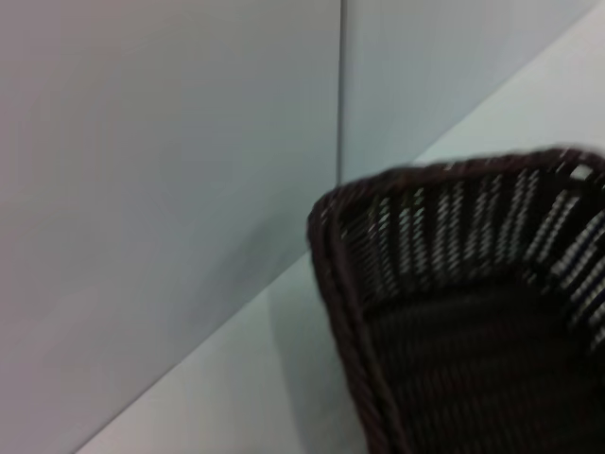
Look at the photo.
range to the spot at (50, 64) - 21.1 cm
